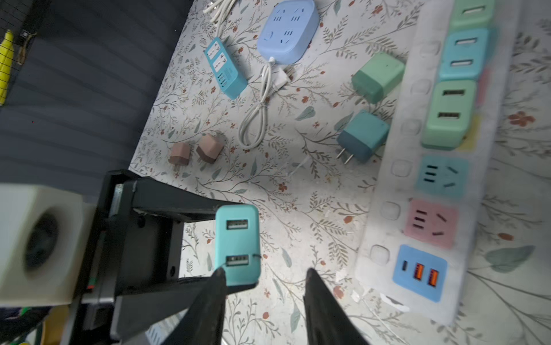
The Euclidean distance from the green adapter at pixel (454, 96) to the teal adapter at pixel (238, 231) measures 187 millimeters.
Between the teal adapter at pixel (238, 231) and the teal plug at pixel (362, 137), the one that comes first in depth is the teal adapter.
